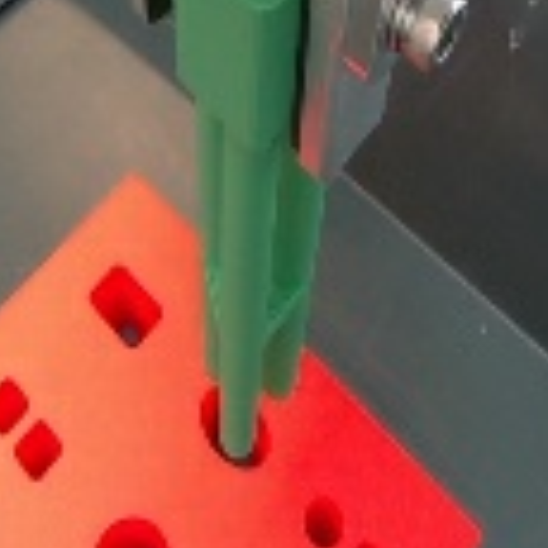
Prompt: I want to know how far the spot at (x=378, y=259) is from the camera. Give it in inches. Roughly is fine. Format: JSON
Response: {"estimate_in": 18}

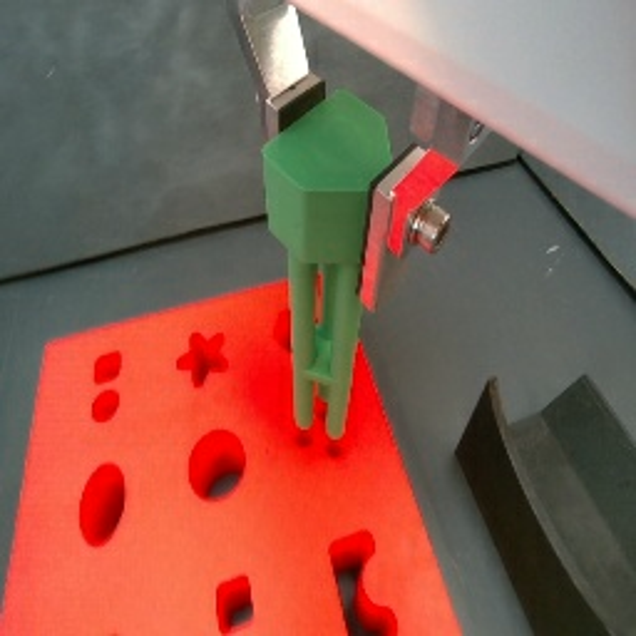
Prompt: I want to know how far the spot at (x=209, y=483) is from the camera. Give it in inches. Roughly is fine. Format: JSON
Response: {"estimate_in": 11}

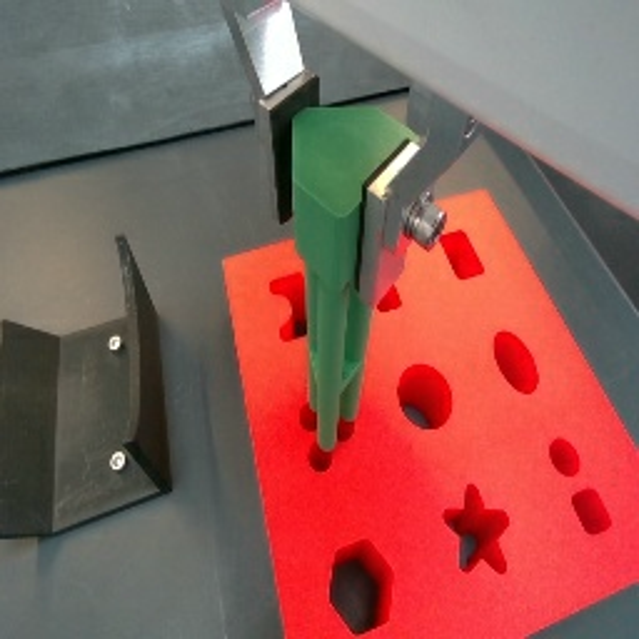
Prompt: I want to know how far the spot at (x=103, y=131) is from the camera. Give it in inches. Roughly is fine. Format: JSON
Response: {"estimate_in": 16}

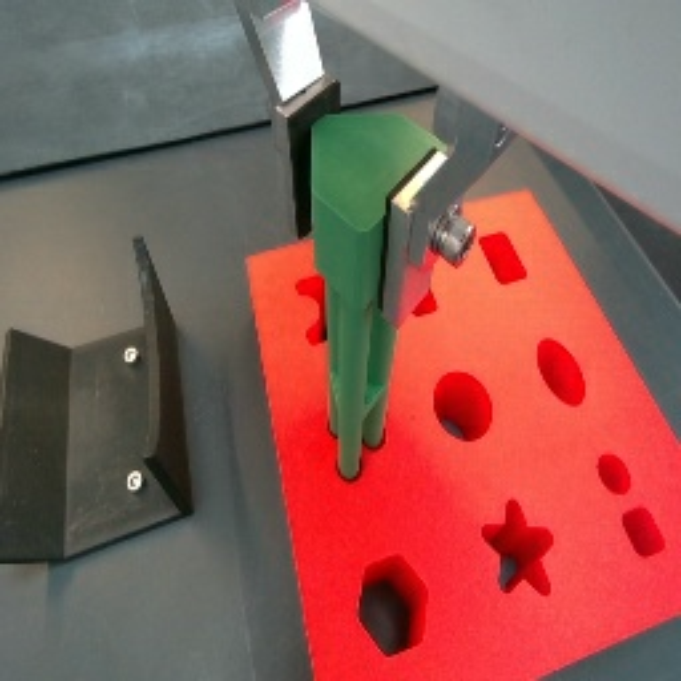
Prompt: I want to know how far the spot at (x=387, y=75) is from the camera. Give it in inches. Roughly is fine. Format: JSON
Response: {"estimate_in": 18}

